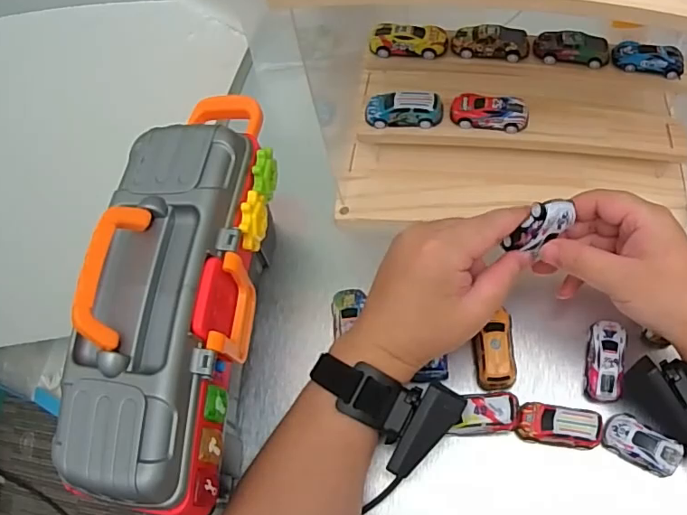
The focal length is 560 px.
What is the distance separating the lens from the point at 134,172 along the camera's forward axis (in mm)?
388

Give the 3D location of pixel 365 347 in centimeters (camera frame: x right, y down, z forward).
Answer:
(1.4, 5.8, 36.3)

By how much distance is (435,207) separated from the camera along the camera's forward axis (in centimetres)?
47.0

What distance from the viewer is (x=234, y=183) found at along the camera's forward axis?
0.388m

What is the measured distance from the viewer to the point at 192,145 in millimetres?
388

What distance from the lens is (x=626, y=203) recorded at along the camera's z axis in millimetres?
338

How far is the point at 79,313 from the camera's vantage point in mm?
315

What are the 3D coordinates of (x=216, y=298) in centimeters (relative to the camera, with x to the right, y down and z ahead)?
(-8.4, 2.5, 35.7)

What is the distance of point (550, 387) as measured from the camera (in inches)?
15.48

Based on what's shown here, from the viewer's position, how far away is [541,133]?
448 mm

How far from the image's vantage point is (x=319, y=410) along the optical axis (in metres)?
0.350
